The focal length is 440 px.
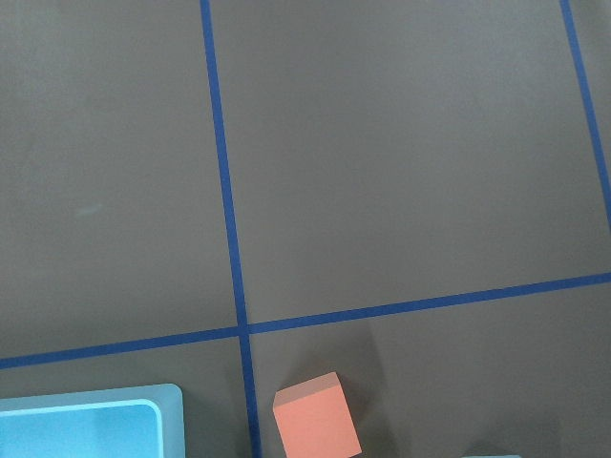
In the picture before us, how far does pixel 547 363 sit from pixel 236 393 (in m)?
0.320

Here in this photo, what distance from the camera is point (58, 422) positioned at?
17.06 inches

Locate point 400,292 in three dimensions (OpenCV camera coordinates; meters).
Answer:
(0.098, 0.064, 0.459)

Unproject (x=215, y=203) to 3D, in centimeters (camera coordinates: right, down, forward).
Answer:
(-9.4, -2.8, 46.3)

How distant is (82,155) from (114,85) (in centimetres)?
8.2

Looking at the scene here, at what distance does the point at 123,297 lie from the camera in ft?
1.476

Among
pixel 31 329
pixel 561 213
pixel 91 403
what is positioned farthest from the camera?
pixel 561 213

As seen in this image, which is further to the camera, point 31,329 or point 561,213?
point 561,213

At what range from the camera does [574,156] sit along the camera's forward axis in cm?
48.1

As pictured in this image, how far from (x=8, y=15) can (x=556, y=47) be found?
606 mm

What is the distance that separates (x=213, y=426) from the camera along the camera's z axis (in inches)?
17.25

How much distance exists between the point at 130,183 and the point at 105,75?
0.400 feet

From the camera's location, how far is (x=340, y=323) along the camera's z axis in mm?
454

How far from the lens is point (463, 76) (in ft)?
1.599

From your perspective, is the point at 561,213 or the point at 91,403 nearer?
the point at 91,403

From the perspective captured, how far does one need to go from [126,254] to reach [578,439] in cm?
49.8

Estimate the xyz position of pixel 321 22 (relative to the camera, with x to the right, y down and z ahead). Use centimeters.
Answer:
(1.7, -23.0, 48.9)

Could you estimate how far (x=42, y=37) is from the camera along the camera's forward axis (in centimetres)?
47.7

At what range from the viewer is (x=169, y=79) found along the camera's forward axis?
47.7 cm

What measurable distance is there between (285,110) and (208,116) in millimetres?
83

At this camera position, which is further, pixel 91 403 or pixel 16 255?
pixel 16 255

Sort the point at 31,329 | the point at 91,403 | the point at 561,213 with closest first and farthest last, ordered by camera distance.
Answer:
the point at 91,403 < the point at 31,329 < the point at 561,213

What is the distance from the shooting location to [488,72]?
0.489 meters
